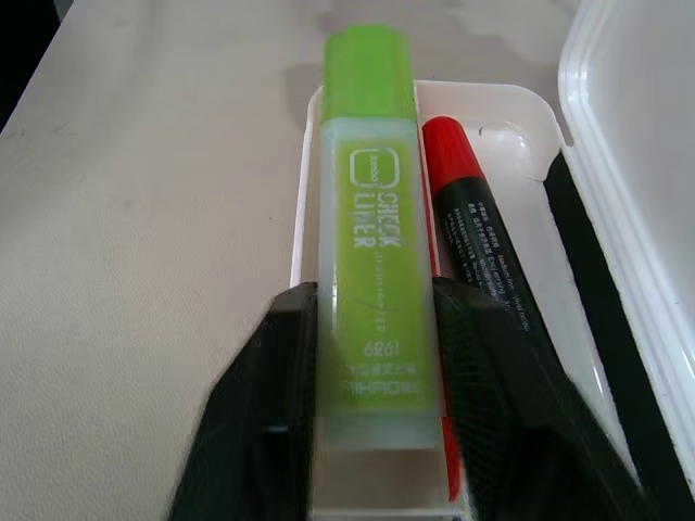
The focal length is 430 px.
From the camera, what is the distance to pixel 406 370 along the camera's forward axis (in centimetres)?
8.2

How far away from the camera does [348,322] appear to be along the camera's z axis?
8.5cm

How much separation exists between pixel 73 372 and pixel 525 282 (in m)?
0.134

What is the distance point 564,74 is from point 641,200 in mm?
57

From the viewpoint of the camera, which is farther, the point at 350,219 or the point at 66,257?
the point at 66,257

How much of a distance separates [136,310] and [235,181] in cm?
5.9

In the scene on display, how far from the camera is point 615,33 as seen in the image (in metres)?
0.141

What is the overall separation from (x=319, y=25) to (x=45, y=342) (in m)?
0.185

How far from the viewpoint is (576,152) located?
147mm

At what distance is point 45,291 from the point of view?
0.137 meters

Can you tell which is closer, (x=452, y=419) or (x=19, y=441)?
(x=452, y=419)

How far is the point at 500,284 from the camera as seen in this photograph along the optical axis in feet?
0.384

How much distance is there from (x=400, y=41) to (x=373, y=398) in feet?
0.323

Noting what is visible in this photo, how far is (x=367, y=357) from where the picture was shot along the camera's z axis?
0.269ft

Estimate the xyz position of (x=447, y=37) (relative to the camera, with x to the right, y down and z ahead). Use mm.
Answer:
(55, -113, 214)

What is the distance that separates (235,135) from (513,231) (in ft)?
0.380

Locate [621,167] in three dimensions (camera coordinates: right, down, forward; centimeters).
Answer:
(9.2, -3.0, 13.7)

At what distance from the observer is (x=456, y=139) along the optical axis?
0.148 m

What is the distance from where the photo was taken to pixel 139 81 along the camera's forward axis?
191 millimetres

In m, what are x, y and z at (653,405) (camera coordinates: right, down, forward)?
(0.083, 0.039, 0.111)
